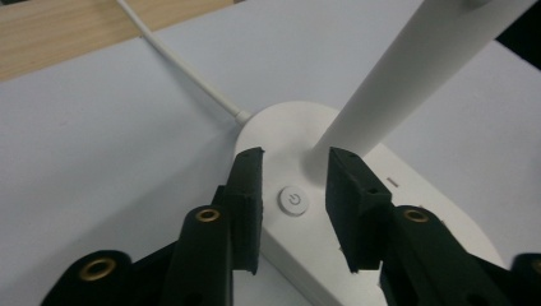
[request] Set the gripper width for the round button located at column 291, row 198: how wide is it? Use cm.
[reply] 1.6 centimetres
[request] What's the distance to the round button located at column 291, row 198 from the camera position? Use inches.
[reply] 5.7 inches
